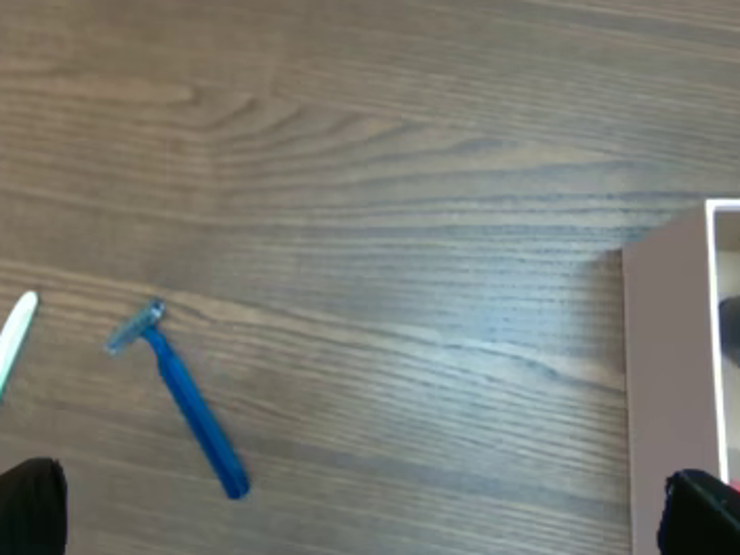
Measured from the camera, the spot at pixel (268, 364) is 380 millimetres away.
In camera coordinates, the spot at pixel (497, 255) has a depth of 389 millimetres.
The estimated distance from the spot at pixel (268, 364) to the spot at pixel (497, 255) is 143 millimetres.
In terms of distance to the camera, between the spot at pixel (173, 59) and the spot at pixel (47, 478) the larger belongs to the spot at pixel (173, 59).
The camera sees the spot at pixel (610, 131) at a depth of 400 millimetres.
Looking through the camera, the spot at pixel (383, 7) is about 414 millimetres away.
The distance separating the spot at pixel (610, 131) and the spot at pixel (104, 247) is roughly 303 millimetres.
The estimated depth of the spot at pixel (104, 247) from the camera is 391 millimetres.
